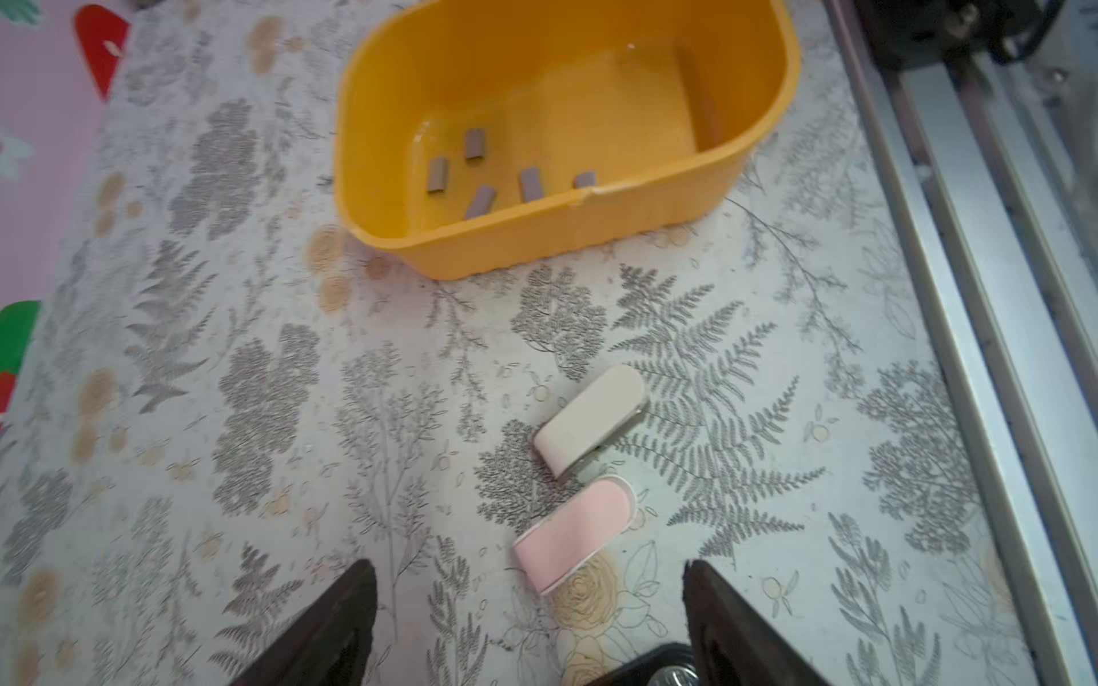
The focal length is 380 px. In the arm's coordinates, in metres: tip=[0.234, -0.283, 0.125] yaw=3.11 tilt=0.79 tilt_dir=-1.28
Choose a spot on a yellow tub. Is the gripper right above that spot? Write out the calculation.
Yellow tub: pixel (638, 91)
Going straight down, the gripper lands at: (586, 532)
Error right in the picture ≈ 0.042 m
Error up in the picture ≈ 0.259 m
Picture right, in the arm's axes = (cos(yaw), sin(yaw)) = (cos(3.11), sin(3.11)) = (-1.000, 0.032)
Picture up, in the arm's axes = (-sin(yaw), cos(yaw)) = (-0.032, -1.000)
Move = error right * picture right + error up * picture up = 0.042 * (-1.000, 0.032) + 0.259 * (-0.032, -1.000) = (-0.050, -0.258) m
Target = tip + move = (0.234, -0.283) + (-0.050, -0.258) = (0.184, -0.541) m
Length of the move = sqrt((-0.050)^2 + (-0.258)^2) = 0.263 m
Lined up (within 0.02 m)? 0.263 >= 0.02, so no
